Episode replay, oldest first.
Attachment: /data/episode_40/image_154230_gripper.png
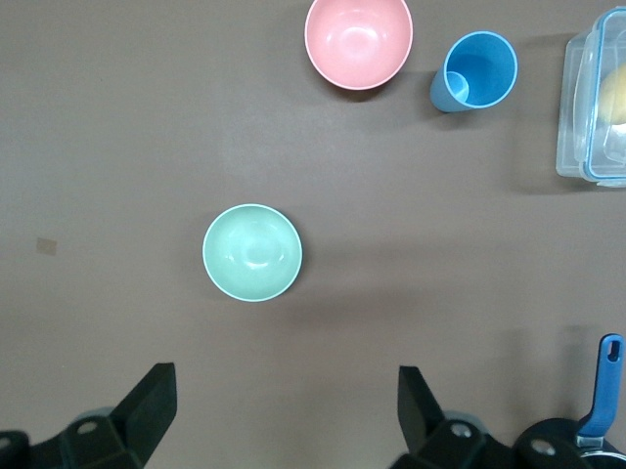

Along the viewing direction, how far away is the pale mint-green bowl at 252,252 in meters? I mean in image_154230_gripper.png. 0.553
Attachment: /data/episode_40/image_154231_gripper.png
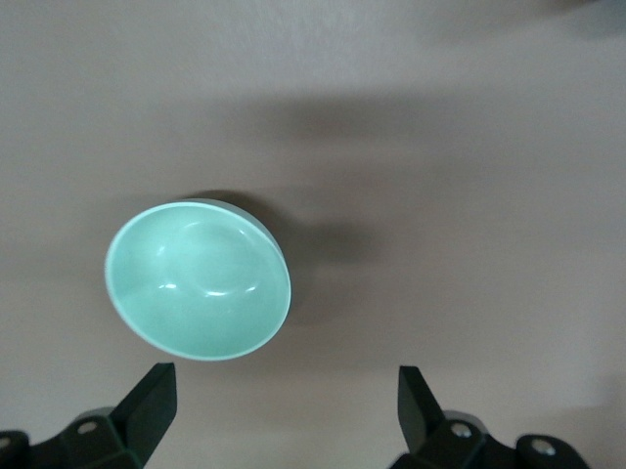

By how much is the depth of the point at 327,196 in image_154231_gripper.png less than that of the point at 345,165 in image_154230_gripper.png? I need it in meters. 0.242
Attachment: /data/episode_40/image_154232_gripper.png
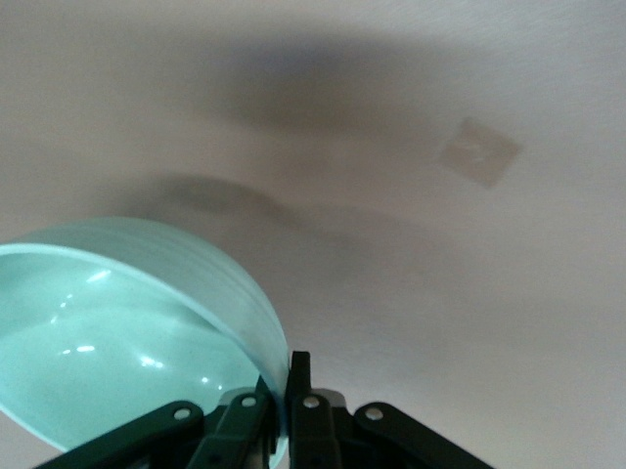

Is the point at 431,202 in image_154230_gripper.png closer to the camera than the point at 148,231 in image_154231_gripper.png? No
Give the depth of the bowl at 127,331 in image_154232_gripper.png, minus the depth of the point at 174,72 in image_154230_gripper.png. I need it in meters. -0.354
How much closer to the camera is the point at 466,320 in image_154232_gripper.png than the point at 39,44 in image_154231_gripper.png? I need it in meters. 0.047
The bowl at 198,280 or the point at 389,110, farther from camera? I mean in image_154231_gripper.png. bowl at 198,280
